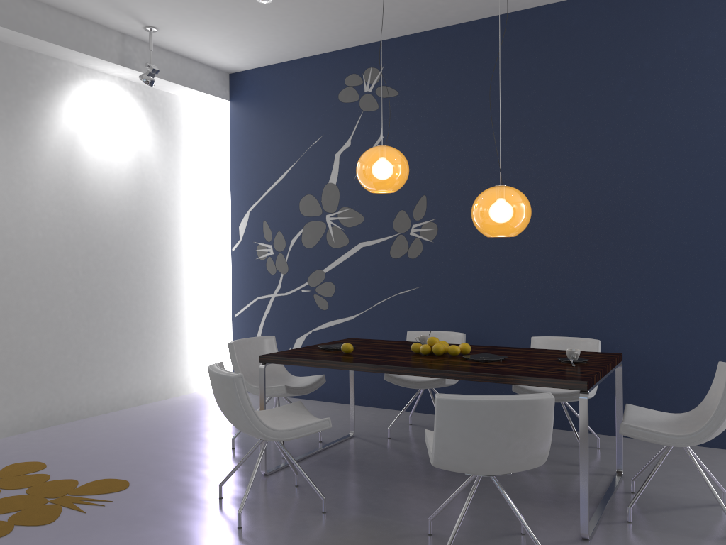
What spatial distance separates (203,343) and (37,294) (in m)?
2.03

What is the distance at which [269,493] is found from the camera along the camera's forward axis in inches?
148

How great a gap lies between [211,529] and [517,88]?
4116 millimetres

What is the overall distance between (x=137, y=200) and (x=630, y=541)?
516 centimetres

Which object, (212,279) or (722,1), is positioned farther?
(212,279)

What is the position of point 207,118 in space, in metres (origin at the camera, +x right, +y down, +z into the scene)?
(-1.75, -1.72, 7.07)

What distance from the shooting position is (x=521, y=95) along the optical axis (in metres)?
5.30

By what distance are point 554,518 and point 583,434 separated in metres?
0.60

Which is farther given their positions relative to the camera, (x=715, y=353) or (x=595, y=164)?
(x=595, y=164)

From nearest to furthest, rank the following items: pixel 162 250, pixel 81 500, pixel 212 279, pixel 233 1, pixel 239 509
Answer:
1. pixel 239 509
2. pixel 81 500
3. pixel 233 1
4. pixel 162 250
5. pixel 212 279

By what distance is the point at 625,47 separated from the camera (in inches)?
192

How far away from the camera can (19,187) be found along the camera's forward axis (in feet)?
17.1

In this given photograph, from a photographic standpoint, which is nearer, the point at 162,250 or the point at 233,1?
the point at 233,1

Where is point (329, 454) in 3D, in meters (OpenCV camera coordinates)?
(-0.24, 1.31, 4.54)

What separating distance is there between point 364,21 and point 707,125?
9.49 feet

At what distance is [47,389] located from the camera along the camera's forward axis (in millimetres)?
5400

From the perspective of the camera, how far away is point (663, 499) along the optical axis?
142 inches

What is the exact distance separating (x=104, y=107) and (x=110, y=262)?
145cm

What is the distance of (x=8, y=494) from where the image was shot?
3.78m

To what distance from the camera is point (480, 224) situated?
3768mm

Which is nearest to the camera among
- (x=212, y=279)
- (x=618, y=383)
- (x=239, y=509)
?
(x=239, y=509)

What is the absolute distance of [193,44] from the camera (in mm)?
6022

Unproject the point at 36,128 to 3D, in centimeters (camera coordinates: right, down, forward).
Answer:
(-277, -122, 533)
